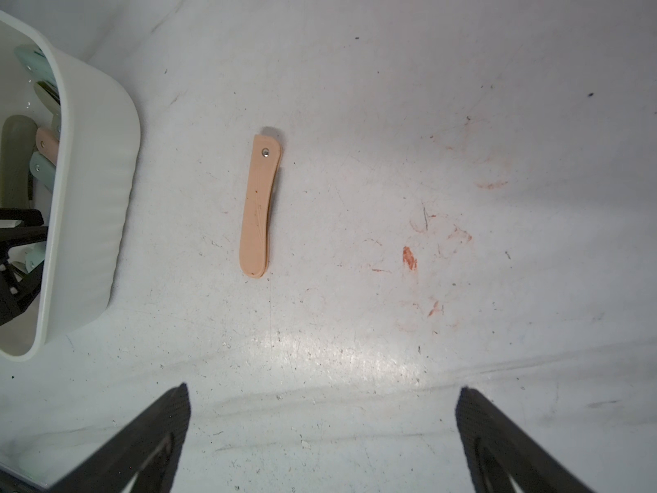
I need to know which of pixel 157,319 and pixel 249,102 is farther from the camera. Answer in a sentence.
In this photo, of pixel 157,319 and pixel 249,102, the more distant one is pixel 157,319.
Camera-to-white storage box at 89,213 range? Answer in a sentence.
The z-distance from the camera to the white storage box at 89,213 is 8.1 inches.
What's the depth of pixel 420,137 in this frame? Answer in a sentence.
In camera coordinates, pixel 420,137 has a depth of 6.9 inches.
